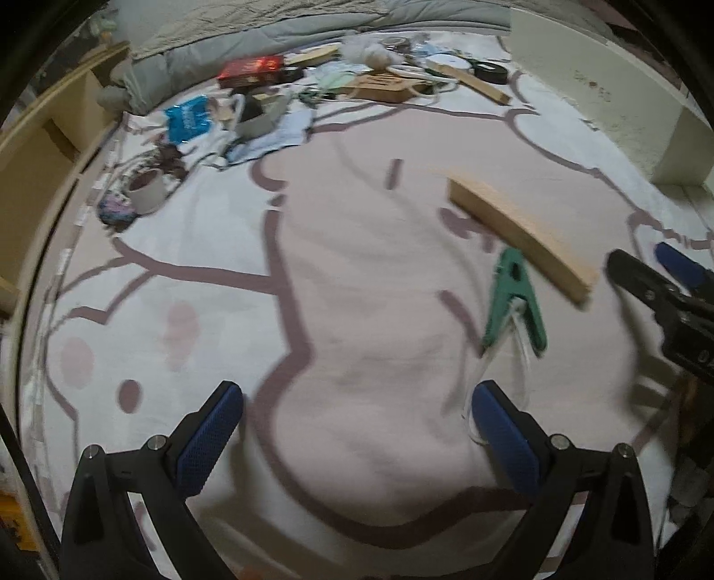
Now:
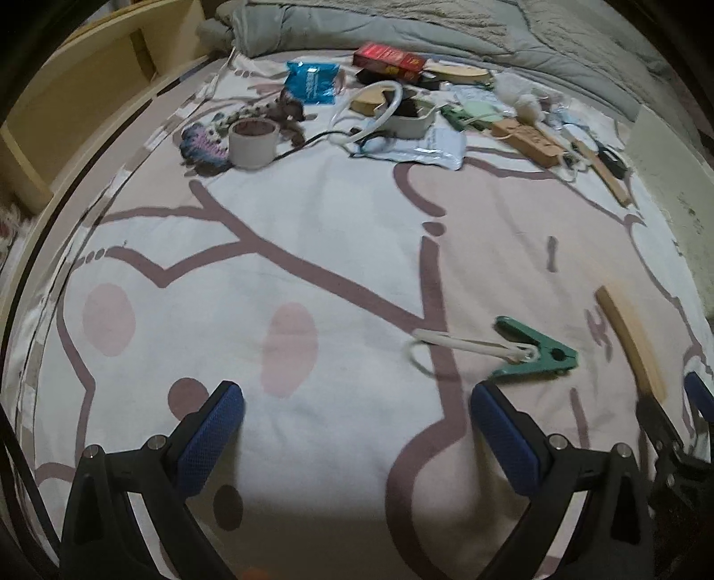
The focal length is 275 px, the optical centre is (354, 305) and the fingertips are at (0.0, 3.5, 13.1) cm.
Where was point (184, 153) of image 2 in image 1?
[103, 219]
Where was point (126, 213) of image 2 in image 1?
[74, 282]
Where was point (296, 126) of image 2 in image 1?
[179, 163]
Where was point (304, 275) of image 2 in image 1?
[185, 277]
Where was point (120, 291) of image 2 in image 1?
[80, 340]
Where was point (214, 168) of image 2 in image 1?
[126, 222]
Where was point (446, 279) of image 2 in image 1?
[285, 236]
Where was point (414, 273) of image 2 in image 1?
[260, 242]
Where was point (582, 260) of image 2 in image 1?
[433, 166]
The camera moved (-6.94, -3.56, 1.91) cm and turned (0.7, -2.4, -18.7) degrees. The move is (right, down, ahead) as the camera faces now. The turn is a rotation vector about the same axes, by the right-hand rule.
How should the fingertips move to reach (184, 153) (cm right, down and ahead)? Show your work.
In image 1: (103, 219)
Lens distortion: too large to triangulate
Depth by eye ≈ 18.7 cm
Right of the camera ≈ -15.5 cm
Down from the camera ≈ -13.9 cm
From the fingertips = (right, down, depth) − fingertips = (-15.5, -13.9, 18.7) − (0.0, 3.5, 13.1) = (-15.5, -17.4, 5.6) cm
Between the fingers? no
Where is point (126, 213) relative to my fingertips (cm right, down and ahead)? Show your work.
In image 1: (74, 282)
Lens distortion: too large to triangulate
Depth by eye ≈ 16.9 cm
Right of the camera ≈ -20.1 cm
Down from the camera ≈ -8.1 cm
From the fingertips = (right, down, depth) − fingertips = (-20.1, -8.1, 16.9) − (0.0, 3.5, 13.1) = (-20.1, -11.6, 3.8) cm
Between the fingers? no
